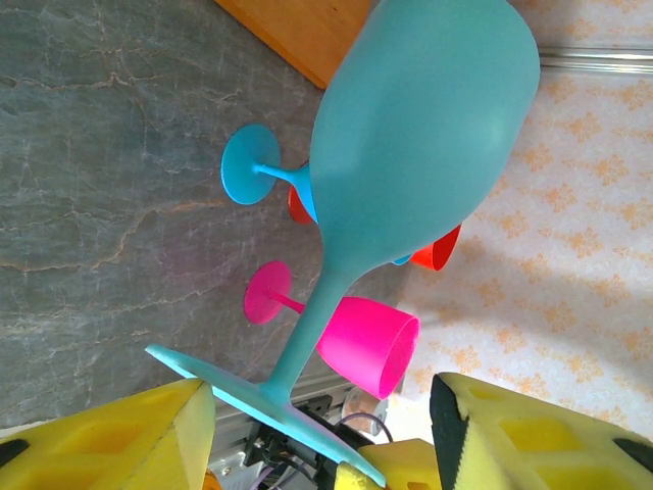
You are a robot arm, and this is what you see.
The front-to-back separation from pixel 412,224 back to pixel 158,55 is 145 millimeters.
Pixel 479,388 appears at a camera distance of 81 millimeters.
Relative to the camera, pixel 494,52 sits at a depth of 128 millimeters.
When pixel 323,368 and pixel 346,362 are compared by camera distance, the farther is pixel 323,368.
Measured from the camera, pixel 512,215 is 802 millimeters away.
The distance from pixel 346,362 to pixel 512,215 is 593 millimeters.
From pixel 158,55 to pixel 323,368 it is 505 millimeters.
